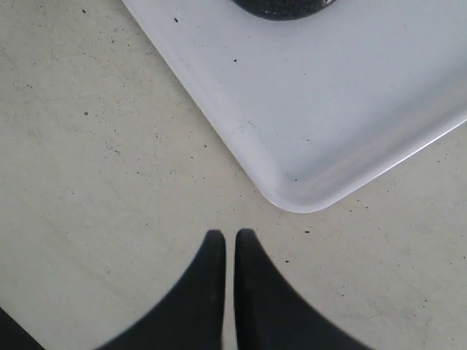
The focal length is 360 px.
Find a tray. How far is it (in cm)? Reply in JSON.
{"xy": [322, 100], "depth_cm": 22.9}
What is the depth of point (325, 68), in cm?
22.6
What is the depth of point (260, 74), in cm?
23.3
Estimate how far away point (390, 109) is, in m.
0.223
